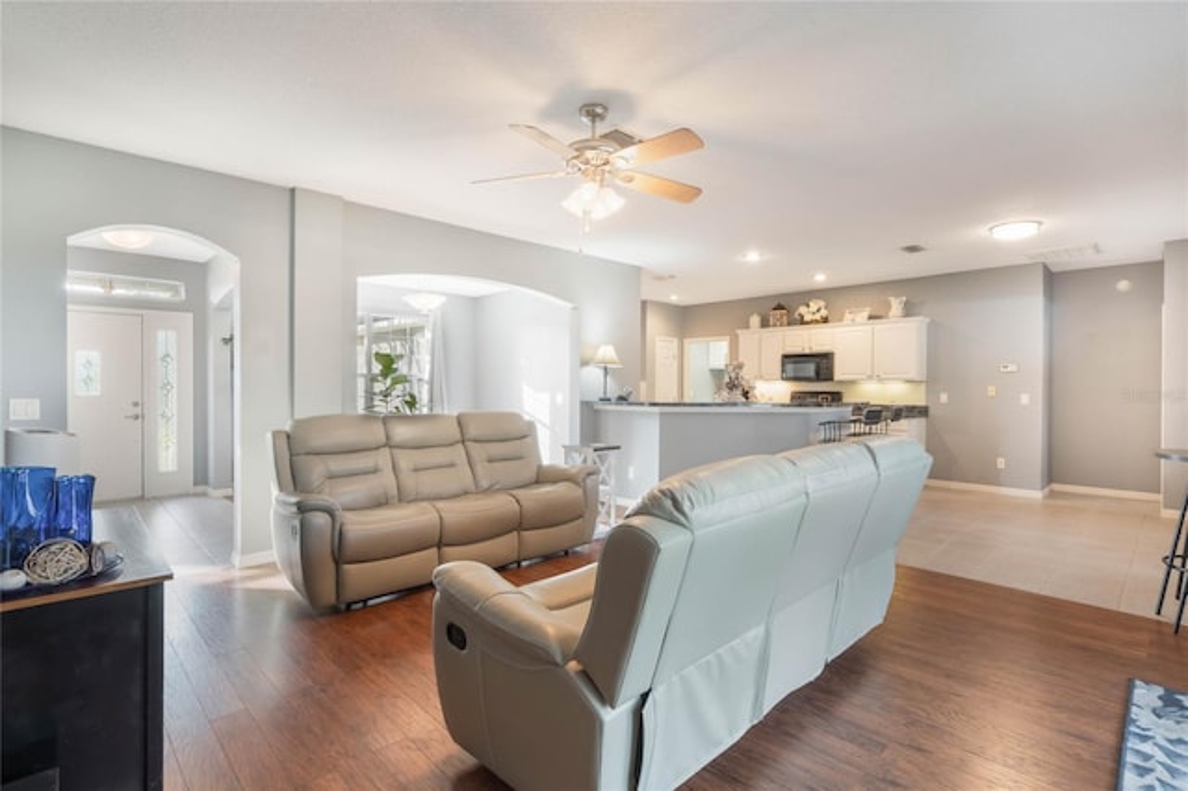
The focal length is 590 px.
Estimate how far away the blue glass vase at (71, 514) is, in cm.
147.3
